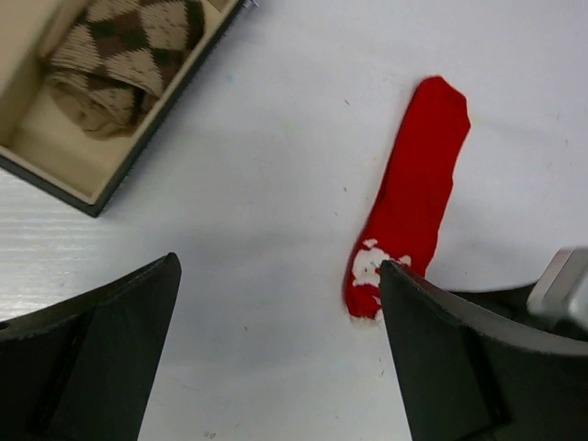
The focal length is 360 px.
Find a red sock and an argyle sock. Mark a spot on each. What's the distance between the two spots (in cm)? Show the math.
Red sock: at (415, 197), depth: about 34.2 cm
Argyle sock: at (124, 46), depth: about 18.7 cm
Offset across the image: about 21.7 cm
Depth offset = 34.2 - 18.7 = 15.5 cm
Straight-line distance = sqrt(offset across the image^2 + depth offset^2) = sqrt(21.7^2 + 15.5^2) = 26.7 cm
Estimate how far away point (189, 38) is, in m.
0.212
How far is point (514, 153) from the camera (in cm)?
41.3
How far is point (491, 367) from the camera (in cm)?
6.5
